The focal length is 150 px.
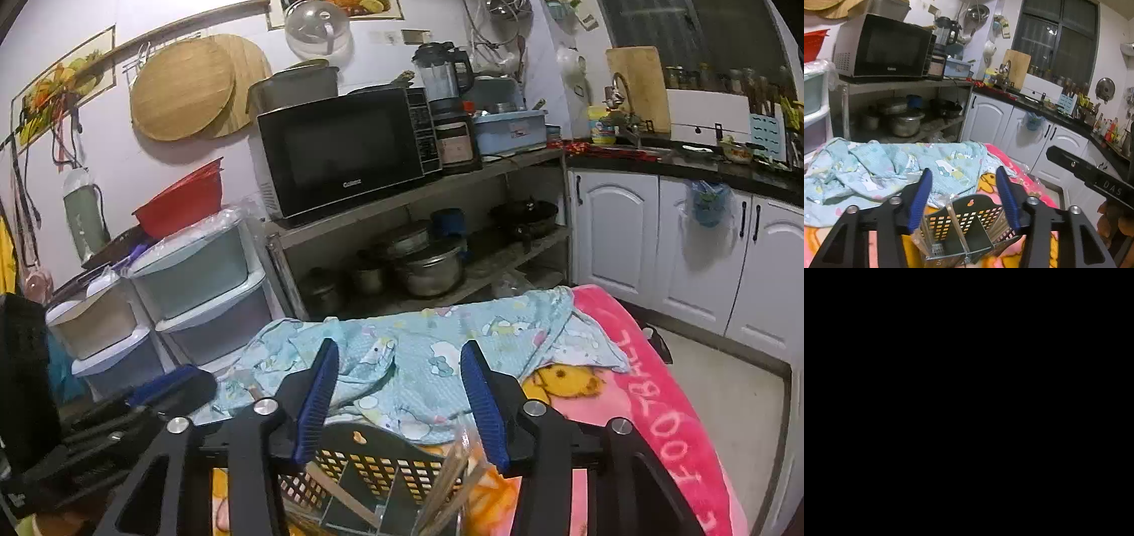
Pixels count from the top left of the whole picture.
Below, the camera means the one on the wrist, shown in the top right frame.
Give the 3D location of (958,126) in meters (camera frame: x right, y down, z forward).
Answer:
(-0.102, -0.076, 1.561)

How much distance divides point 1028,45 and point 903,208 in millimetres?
2207

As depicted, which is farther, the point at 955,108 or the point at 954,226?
the point at 955,108

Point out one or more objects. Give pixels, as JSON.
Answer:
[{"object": "basket", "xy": [962, 225]}]

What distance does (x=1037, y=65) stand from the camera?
1.676 meters

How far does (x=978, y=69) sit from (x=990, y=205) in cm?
162.7

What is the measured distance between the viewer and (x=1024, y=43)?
1.703 m

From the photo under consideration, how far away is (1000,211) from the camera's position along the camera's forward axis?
265 millimetres

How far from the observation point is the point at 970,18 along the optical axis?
1.344 metres

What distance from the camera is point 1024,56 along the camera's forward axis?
1.599 m

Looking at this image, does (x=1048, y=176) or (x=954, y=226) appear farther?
(x=1048, y=176)

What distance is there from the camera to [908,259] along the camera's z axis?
0.666ft

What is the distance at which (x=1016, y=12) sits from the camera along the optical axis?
4.762 ft

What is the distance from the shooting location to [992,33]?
5.035ft

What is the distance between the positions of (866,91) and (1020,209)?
61.3 centimetres

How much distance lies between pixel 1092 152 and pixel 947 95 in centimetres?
150.5

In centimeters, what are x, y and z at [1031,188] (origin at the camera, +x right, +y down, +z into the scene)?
(23.4, 20.1, 51.2)

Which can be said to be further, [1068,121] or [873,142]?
[1068,121]
